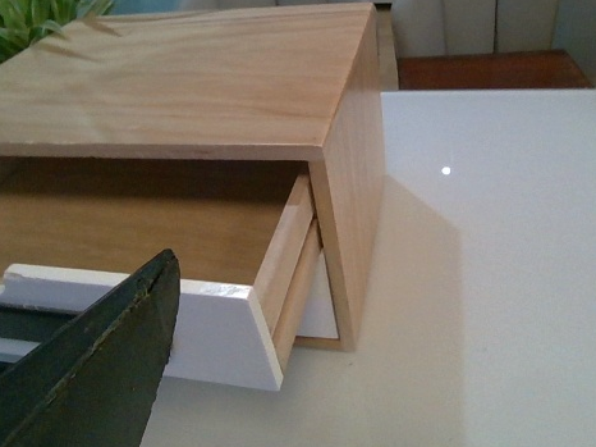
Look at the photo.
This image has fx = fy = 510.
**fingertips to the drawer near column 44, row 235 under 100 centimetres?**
yep

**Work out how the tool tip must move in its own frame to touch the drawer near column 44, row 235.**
25.0 centimetres to the left, 18.6 centimetres down, 24.1 centimetres forward

